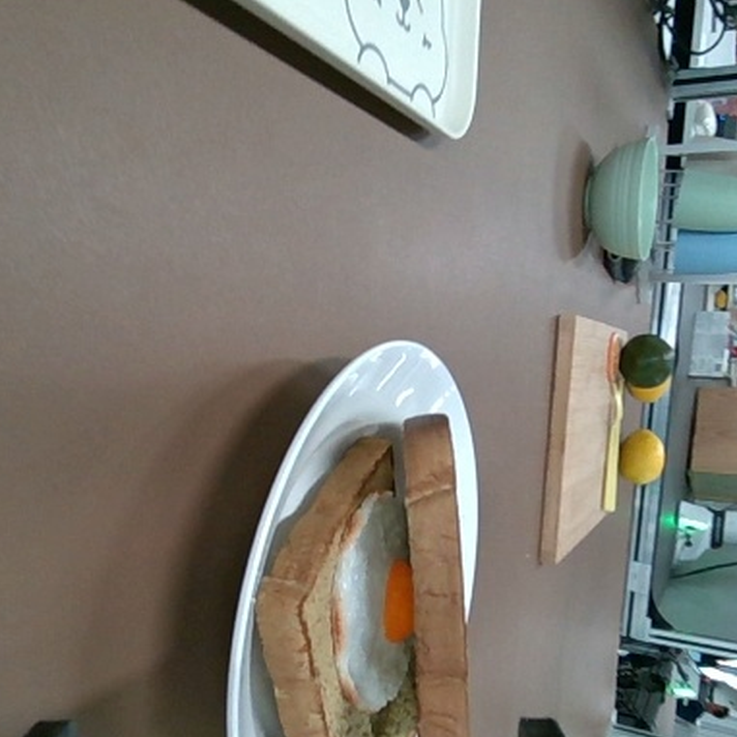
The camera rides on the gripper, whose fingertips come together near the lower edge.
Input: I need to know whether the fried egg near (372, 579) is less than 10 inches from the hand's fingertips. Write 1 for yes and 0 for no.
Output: 1
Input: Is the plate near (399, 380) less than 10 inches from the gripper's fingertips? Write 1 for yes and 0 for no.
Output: 1
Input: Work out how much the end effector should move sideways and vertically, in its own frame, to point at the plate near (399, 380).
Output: right by 1.3 inches, up by 3.1 inches
